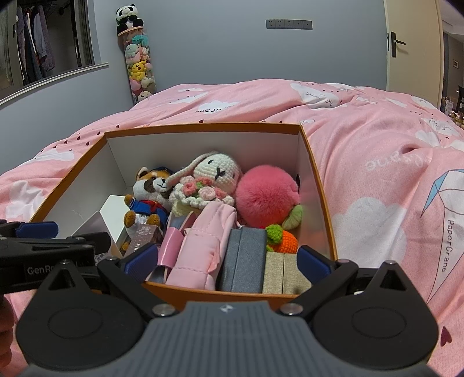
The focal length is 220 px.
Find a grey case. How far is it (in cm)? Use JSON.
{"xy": [246, 258], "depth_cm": 17.1}
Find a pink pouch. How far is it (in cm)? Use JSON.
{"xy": [203, 244], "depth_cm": 17.1}
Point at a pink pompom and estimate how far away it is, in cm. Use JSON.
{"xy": [265, 194], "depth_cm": 25.5}
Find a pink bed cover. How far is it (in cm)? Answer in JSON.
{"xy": [377, 174], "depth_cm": 20.1}
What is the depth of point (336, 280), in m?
0.07
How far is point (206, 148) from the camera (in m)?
0.30
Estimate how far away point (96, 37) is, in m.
1.30
